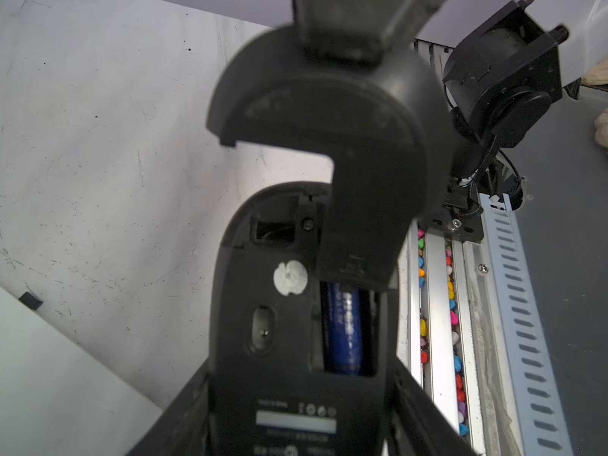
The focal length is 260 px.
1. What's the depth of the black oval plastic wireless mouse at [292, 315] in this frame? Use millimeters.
Estimated at 76 mm.
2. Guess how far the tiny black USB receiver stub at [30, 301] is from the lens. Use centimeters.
Looks like 20.7 cm.
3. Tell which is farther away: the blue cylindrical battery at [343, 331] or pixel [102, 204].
It's pixel [102, 204].
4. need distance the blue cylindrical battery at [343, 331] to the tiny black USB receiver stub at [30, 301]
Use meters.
About 0.269 m.
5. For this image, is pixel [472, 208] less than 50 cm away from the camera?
Yes
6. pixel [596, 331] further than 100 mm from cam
Yes
